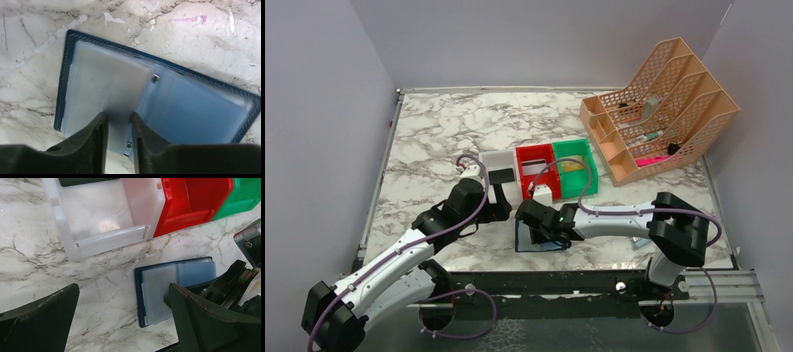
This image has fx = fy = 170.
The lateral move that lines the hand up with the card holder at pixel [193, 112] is 2.5 inches to the right.
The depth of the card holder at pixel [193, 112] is 5.7 inches.
